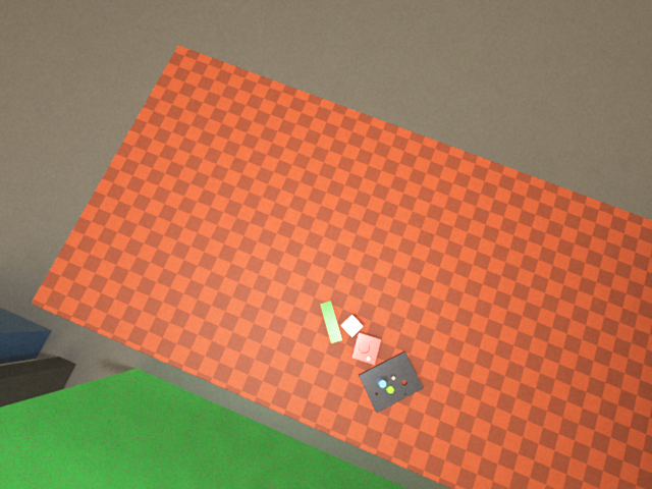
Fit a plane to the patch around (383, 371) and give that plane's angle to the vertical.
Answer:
About 89 deg
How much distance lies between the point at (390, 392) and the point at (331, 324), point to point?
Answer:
About 209 mm
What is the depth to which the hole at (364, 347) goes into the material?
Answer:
About 10 mm
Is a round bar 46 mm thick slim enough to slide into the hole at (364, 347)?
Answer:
No
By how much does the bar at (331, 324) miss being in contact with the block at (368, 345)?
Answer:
About 32 mm
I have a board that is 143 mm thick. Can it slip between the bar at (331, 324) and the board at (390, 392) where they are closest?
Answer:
No
